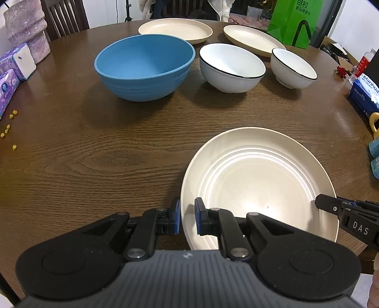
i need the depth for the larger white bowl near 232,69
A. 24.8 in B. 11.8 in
B
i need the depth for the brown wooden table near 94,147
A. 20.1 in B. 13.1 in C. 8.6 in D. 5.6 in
C
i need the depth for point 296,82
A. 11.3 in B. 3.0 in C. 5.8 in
A
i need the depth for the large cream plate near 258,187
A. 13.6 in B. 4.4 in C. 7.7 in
C
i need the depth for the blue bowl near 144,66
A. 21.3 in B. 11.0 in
B
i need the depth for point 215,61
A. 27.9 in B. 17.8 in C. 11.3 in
C
